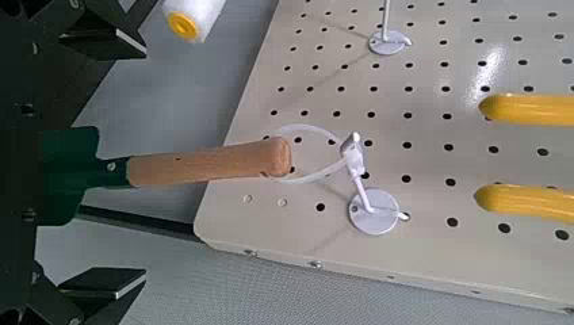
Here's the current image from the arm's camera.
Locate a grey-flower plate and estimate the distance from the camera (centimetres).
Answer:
Not found
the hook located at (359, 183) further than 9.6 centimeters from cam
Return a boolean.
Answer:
True
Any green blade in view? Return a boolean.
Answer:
True
